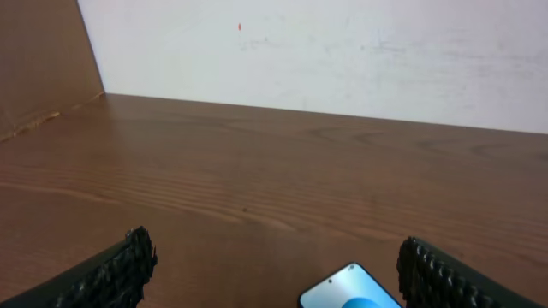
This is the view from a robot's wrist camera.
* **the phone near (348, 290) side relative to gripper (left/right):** right
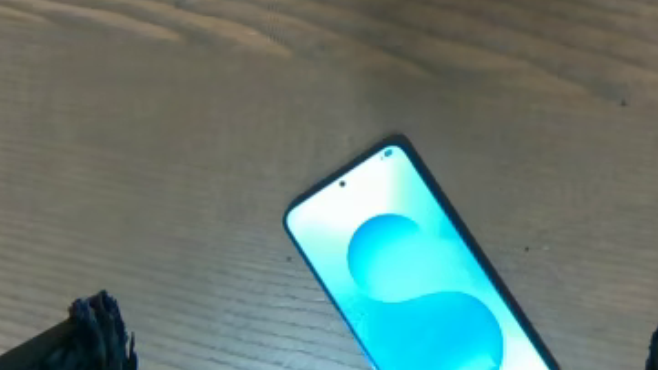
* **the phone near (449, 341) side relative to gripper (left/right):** right
